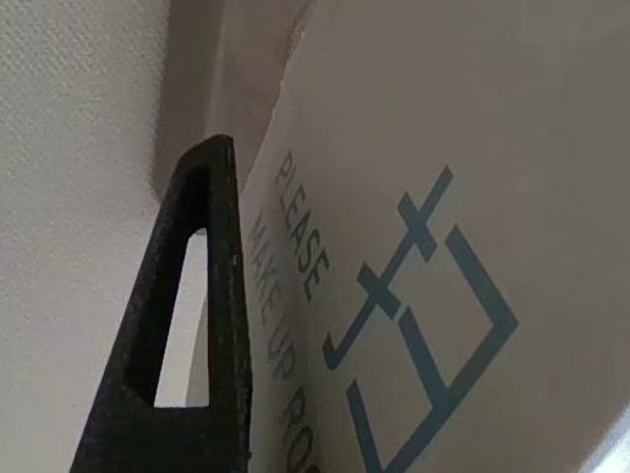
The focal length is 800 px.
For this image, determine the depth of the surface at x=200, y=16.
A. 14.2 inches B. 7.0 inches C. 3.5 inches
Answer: B.
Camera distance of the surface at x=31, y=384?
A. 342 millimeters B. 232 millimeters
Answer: B.
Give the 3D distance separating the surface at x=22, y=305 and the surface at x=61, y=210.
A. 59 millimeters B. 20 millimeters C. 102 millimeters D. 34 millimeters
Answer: D.
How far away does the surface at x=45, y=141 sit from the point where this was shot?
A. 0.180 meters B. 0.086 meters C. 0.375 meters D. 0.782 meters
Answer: A.
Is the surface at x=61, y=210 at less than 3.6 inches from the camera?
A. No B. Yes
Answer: A.
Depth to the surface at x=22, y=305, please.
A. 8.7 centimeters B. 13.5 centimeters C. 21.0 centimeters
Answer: C.
